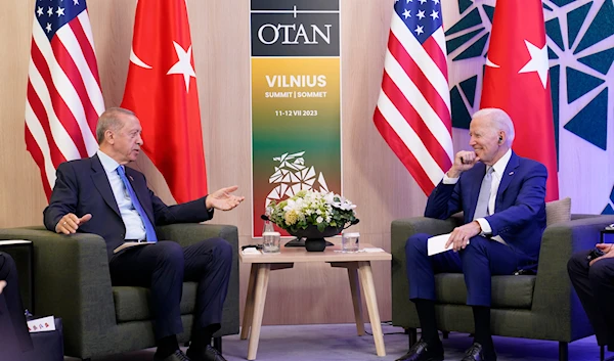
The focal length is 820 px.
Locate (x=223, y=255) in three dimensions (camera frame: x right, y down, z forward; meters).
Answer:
(-0.42, 0.38, 4.14)

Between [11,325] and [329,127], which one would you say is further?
[329,127]

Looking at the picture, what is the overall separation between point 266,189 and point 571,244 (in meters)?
2.20

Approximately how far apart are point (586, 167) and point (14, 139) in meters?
3.75

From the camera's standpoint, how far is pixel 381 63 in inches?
216

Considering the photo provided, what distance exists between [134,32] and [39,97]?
70 centimetres

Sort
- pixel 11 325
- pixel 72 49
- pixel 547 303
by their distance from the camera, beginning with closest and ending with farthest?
pixel 11 325 < pixel 547 303 < pixel 72 49

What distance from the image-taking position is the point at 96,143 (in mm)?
4863

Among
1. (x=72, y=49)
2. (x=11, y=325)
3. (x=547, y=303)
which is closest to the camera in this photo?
(x=11, y=325)

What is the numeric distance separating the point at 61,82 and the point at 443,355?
8.68 feet

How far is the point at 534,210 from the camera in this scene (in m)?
4.17

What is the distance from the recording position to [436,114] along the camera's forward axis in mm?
5023

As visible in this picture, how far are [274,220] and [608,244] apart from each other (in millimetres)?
1753

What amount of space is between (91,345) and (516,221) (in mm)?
2140

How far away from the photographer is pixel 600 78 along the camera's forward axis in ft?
17.7

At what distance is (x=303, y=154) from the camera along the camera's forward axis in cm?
545

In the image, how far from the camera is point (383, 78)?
516cm

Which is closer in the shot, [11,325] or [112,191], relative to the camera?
[11,325]

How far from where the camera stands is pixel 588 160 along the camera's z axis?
542 centimetres

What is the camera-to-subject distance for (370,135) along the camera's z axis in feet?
18.0

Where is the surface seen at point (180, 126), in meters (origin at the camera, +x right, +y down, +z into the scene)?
(-0.76, -0.32, 4.91)

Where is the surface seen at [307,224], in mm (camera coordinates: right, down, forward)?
(3, 239, 4453)

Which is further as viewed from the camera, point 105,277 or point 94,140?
point 94,140
